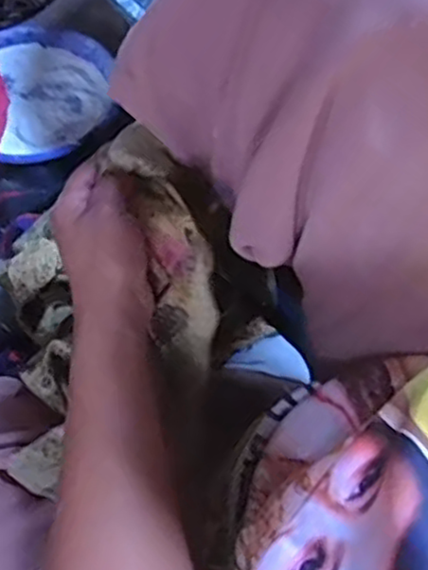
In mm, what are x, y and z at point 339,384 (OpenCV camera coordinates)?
(66, 52, 396)

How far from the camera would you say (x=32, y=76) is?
2.824ft

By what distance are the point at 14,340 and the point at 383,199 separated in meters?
0.479

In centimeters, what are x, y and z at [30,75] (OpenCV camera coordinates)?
(-22.9, -26.3, 86.1)

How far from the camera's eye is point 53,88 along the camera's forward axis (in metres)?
0.855

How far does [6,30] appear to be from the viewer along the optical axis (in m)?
0.884

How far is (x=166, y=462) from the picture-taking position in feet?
1.270

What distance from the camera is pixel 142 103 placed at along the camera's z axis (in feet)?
1.423

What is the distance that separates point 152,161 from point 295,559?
0.247 meters

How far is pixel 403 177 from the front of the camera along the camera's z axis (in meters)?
0.300

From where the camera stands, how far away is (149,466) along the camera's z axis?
14.79 inches

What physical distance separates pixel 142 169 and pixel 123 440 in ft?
0.548

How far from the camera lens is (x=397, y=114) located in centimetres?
28.2

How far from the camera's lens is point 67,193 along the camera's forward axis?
16.72 inches

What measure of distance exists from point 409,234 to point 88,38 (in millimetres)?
656

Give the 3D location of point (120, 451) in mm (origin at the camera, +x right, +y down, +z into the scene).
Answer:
(-48, 85, 369)

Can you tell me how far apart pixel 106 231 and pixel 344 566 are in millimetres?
209
